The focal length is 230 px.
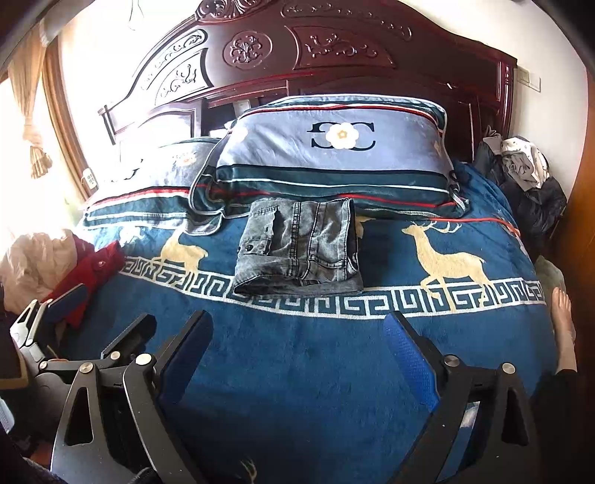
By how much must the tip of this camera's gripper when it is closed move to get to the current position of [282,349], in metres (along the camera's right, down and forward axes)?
(-0.019, 0.110, 0.181)

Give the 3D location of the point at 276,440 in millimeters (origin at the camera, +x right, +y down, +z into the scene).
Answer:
(-23, 237, 209)

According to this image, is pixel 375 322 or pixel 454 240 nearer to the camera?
pixel 375 322

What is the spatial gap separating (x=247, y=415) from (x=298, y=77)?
0.929m

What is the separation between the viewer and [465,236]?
396 millimetres

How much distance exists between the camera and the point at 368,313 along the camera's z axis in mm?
340

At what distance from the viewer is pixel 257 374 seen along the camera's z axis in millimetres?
281

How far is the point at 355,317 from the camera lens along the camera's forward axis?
13.31 inches

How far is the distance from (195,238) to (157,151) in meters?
0.414

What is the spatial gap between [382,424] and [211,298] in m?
0.341

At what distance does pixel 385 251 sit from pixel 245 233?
0.889ft

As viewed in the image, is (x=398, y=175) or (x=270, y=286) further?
(x=398, y=175)

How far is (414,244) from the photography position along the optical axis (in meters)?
0.417

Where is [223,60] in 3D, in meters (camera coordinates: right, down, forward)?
(-0.308, -0.803, 0.697)

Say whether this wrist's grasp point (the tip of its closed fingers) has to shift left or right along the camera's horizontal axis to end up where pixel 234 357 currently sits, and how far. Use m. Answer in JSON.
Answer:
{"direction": "left", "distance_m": 0.091}

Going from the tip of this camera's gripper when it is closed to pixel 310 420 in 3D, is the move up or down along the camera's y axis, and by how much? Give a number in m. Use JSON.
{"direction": "down", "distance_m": 0.178}

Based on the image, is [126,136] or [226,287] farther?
[126,136]

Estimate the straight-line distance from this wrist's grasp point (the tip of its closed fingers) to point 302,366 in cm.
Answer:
20.2

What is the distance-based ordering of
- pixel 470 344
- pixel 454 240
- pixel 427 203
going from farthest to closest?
pixel 427 203, pixel 454 240, pixel 470 344

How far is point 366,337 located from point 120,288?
53.6 cm

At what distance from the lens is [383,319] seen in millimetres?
326

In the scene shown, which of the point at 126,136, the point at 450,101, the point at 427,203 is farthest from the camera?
the point at 126,136

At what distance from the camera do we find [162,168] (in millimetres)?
591

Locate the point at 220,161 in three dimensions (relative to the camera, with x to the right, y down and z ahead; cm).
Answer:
(-21.4, -25.2, 60.2)

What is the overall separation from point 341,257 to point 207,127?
80.5 centimetres

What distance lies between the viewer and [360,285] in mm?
361

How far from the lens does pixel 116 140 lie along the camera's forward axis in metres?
0.973
